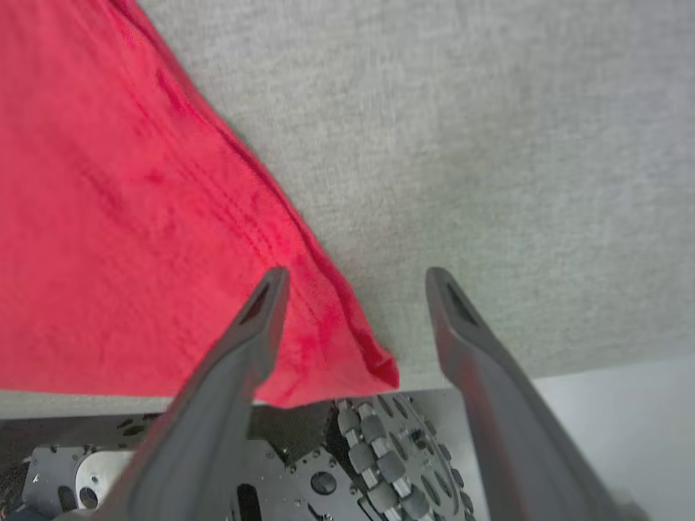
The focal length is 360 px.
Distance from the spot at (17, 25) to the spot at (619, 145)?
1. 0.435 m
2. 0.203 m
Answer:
2
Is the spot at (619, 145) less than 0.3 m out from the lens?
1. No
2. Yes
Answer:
2
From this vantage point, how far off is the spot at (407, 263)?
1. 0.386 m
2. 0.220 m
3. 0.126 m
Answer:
3
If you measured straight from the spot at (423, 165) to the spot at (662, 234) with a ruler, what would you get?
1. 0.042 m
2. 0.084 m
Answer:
2
